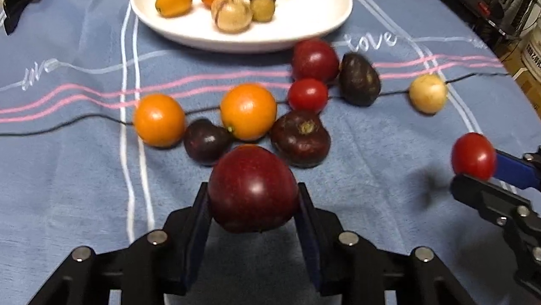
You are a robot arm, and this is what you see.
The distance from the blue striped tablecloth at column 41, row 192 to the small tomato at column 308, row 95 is 8.5 inches.
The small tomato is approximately 1.2 inches in width.
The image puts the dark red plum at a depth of 3.7 inches.
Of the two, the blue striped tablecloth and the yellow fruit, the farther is the yellow fruit.
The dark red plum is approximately 1.5 inches in width.
